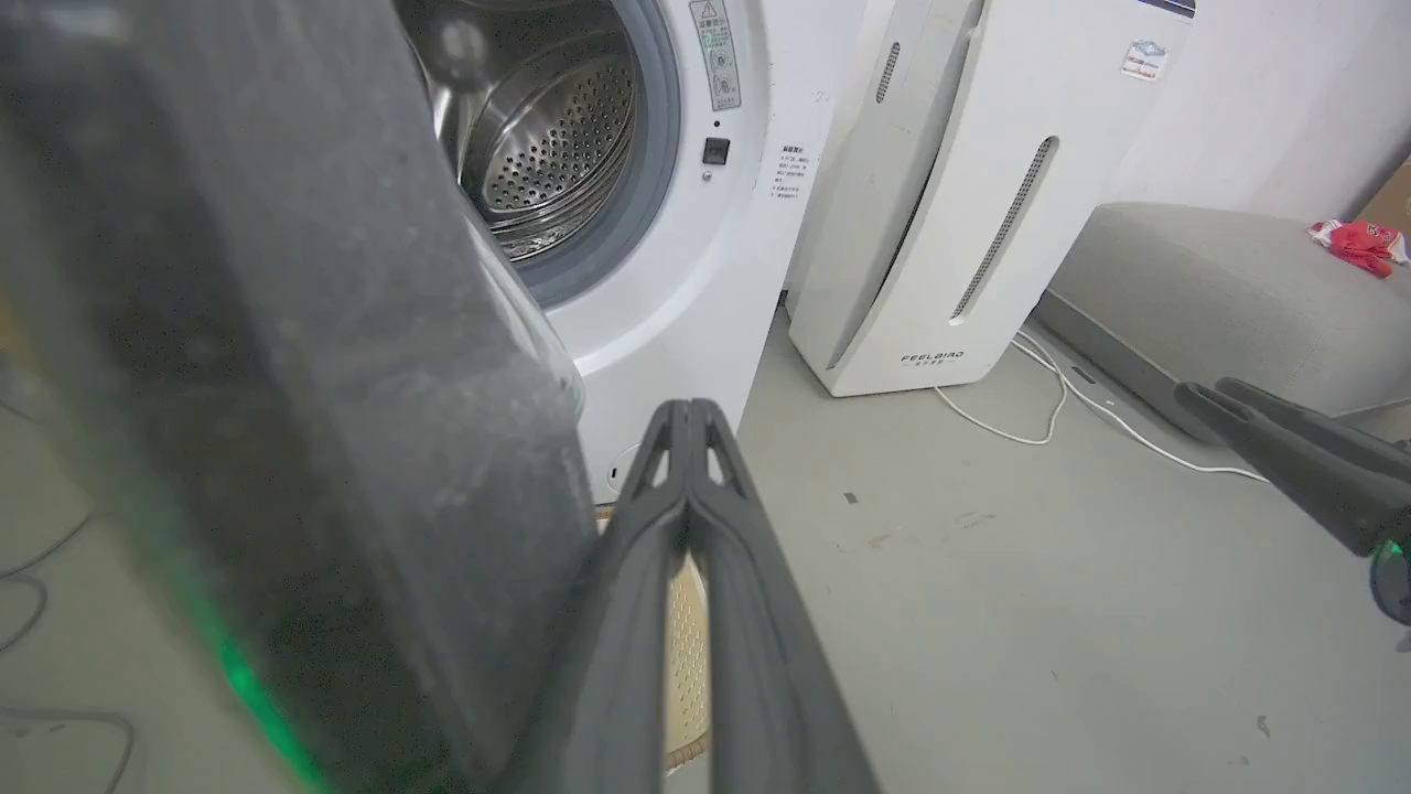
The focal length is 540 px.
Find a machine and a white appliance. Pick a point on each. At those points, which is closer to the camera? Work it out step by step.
Machine: pixel (639, 200), depth: about 48.1 cm
White appliance: pixel (1016, 81), depth: about 66.6 cm
Compare the depths: 48.1 < 66.6
Answer: machine
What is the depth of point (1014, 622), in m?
0.708
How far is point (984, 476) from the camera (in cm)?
92.3
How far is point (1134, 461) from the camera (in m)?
1.010
